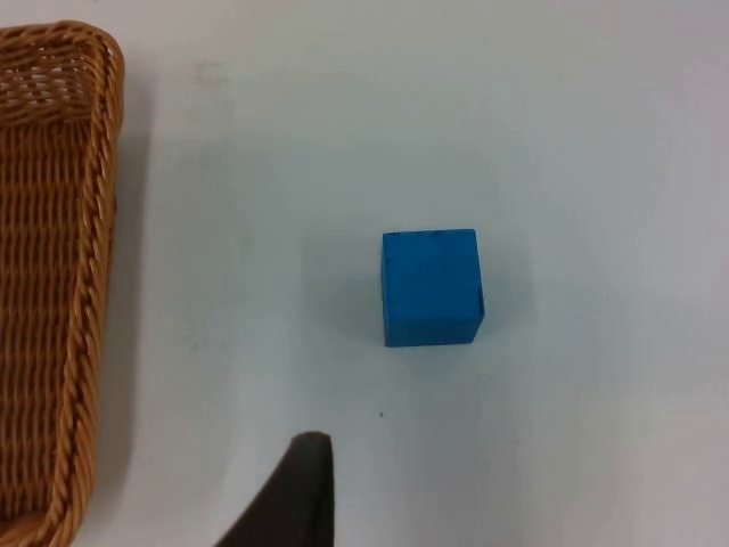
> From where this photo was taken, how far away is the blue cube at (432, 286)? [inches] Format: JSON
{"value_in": 13.8}
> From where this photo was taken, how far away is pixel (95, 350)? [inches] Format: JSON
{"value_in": 12.8}
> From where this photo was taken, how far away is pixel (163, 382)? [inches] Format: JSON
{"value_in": 15.2}
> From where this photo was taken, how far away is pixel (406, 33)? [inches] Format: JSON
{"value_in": 18.9}
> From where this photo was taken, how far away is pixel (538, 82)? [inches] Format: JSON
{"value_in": 18.2}
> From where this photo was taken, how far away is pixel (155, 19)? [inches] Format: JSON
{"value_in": 19.2}
